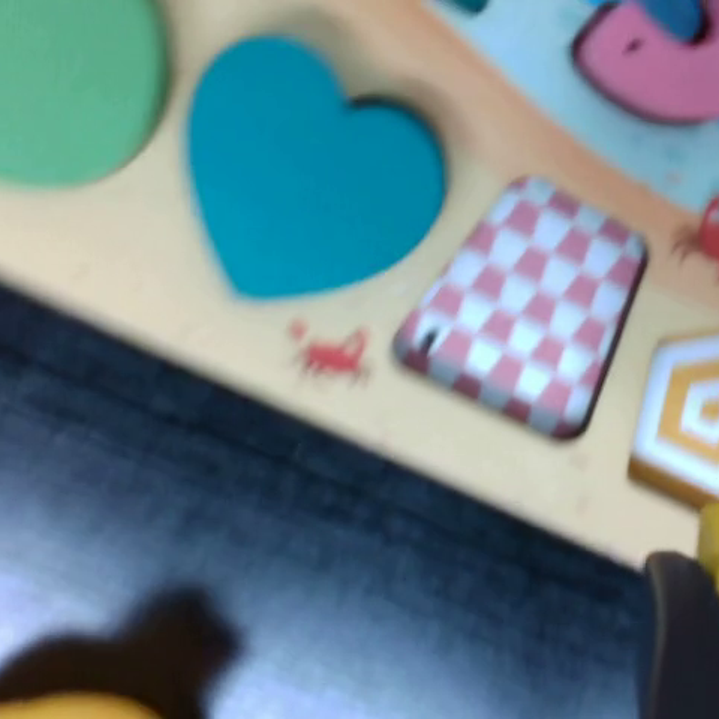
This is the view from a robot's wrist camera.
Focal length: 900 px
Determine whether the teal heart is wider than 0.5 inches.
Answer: Yes.
